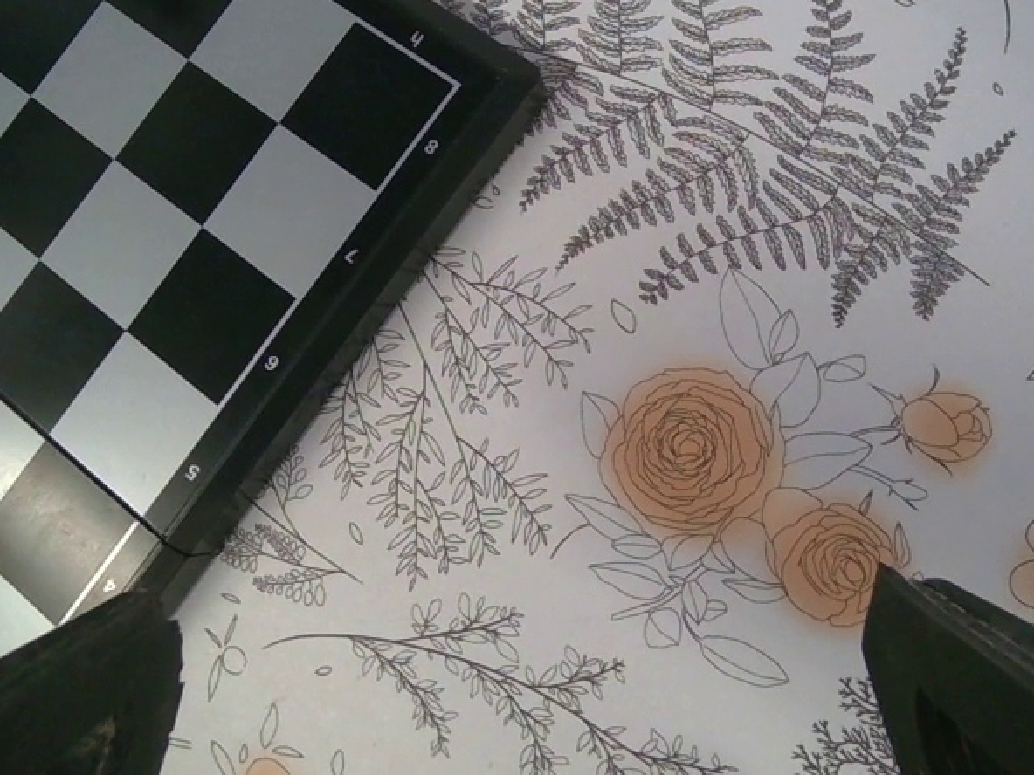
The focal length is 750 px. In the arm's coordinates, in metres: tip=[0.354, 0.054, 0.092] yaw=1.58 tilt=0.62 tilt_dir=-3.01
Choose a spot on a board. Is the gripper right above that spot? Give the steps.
Board: pixel (140, 150)
Where the gripper would land: (573, 565)
Gap right in the picture ≈ -0.107 m
Gap up in the picture ≈ 0.102 m
Picture right, in the arm's axes = (cos(yaw), sin(yaw)) = (cos(1.58), sin(1.58)) = (-0.009, 1.000)
Picture up, in the arm's axes = (-sin(yaw), cos(yaw)) = (-1.000, -0.009)
Move = gap right * picture right + gap up * picture up = -0.107 * (-0.009, 1.000) + 0.102 * (-1.000, -0.009) = (-0.101, -0.108) m
Goal = tip + move = (0.354, 0.054) + (-0.101, -0.108) = (0.253, -0.054) m
Length of the move = sqrt((-0.101)^2 + (-0.108)^2) = 0.148 m
Lined up (within 0.02 m)? 0.148 >= 0.02, so no
